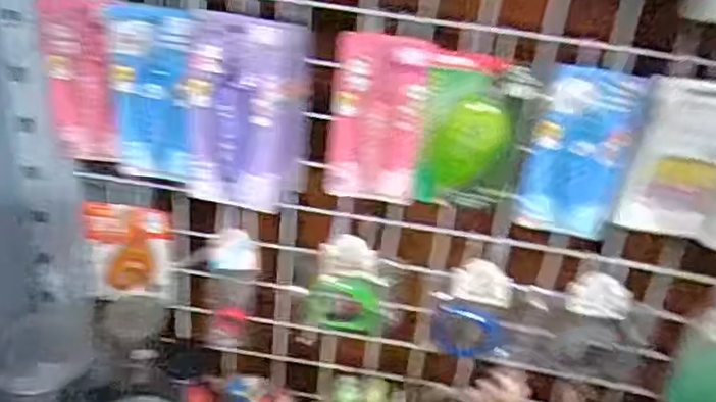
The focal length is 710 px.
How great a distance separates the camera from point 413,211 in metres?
0.668

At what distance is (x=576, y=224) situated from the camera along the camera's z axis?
641mm

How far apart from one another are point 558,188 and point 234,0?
0.322 m

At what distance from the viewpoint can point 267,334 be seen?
0.760 metres

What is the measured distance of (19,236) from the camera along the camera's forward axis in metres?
0.684

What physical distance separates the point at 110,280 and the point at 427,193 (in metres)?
0.342

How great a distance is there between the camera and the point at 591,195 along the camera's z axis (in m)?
0.622

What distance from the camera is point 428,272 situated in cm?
69.6

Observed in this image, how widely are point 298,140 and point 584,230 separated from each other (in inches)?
10.67

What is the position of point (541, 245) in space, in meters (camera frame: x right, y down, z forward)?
(0.171, 0.041, 0.662)

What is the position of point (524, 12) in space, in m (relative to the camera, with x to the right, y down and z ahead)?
(0.132, -0.149, 0.563)

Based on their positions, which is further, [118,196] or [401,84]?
[118,196]

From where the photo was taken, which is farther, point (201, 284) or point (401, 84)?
point (201, 284)

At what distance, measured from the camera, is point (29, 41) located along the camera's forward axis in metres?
0.607

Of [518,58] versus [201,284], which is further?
[201,284]

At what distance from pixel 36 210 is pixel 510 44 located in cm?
47.0

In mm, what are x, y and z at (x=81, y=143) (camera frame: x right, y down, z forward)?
(-259, -54, 665)

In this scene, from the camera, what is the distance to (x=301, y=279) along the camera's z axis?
718mm

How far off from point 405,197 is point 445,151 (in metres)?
0.059

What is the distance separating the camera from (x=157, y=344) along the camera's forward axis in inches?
29.82

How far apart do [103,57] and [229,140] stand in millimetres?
147
